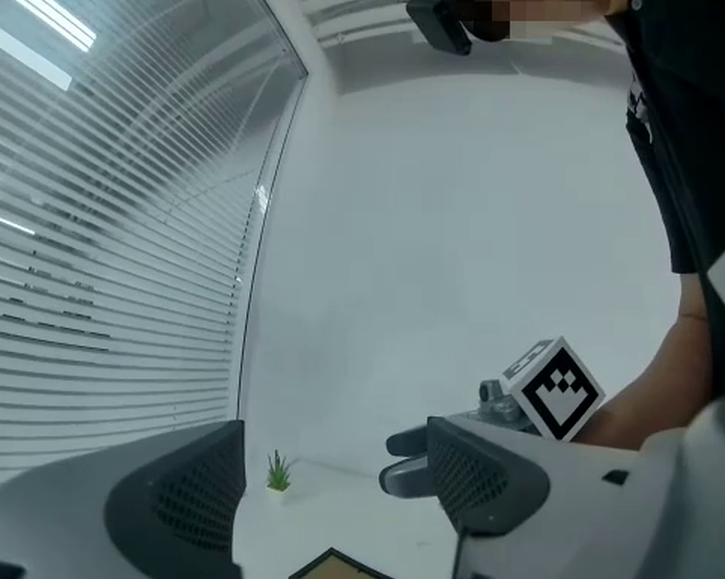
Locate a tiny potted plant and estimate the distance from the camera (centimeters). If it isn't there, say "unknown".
[280, 477], 44.7 centimeters
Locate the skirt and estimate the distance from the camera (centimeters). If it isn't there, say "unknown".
unknown
